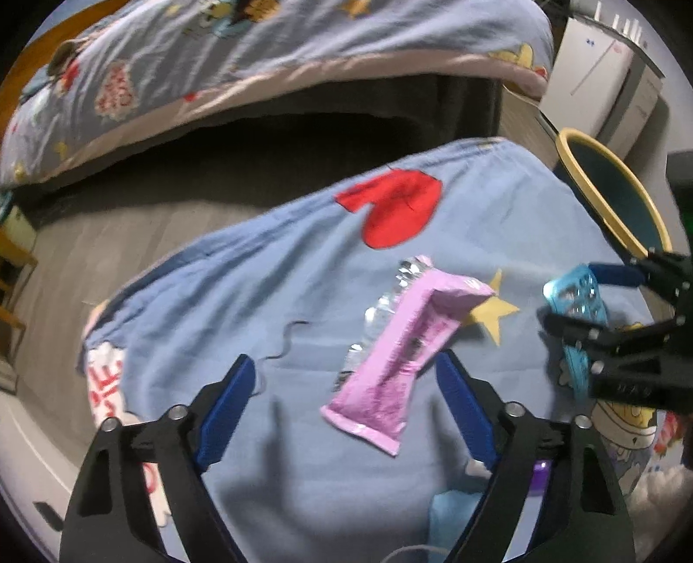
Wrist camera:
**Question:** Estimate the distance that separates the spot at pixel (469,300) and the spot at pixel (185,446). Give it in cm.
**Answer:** 14.3 cm.

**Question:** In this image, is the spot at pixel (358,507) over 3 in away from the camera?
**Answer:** Yes.

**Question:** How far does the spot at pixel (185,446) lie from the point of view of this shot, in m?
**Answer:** 0.054 m.

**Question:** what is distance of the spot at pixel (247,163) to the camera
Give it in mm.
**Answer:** 574 mm.

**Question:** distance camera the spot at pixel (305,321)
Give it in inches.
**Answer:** 6.2 in.

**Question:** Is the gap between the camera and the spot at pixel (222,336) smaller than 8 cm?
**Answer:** No.

